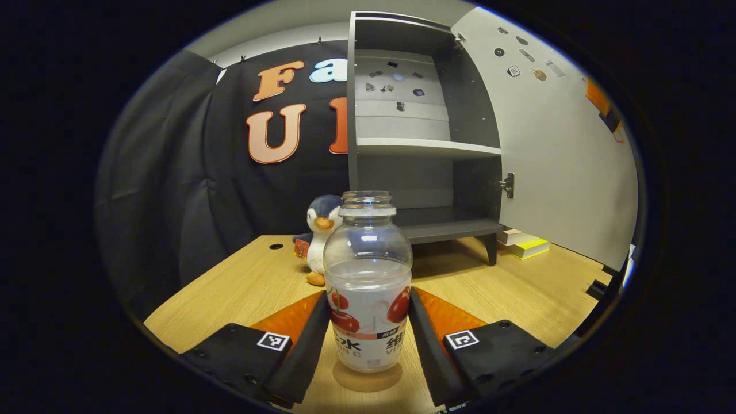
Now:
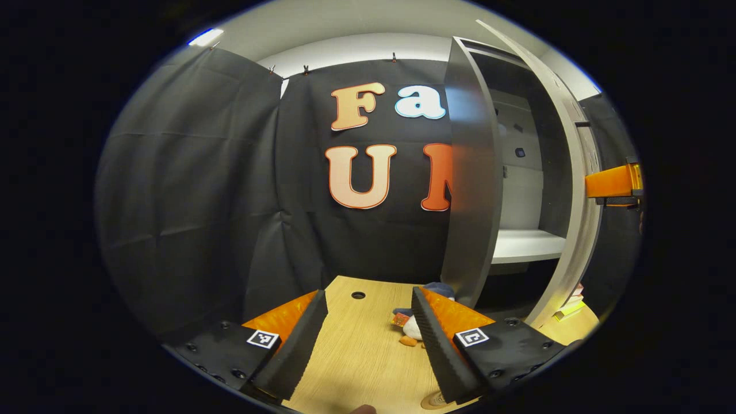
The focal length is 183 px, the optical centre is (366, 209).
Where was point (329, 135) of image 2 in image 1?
[251, 106]
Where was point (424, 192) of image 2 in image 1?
[332, 138]
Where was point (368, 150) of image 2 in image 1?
[281, 111]
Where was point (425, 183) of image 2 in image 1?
[331, 131]
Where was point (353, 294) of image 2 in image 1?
[271, 246]
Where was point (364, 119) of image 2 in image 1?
[282, 89]
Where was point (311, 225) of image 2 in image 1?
[234, 190]
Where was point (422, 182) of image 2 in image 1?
[329, 130]
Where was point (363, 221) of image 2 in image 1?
[280, 176]
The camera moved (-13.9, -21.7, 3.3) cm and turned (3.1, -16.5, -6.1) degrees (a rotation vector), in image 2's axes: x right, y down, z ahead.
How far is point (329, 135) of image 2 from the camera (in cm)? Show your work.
Match in image 1: (251, 106)
Lens distortion: too large to triangulate
Estimated depth ≈ 80.3 cm
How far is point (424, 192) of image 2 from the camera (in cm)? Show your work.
Match in image 1: (332, 138)
Lens distortion: too large to triangulate
Estimated depth ≈ 71.6 cm
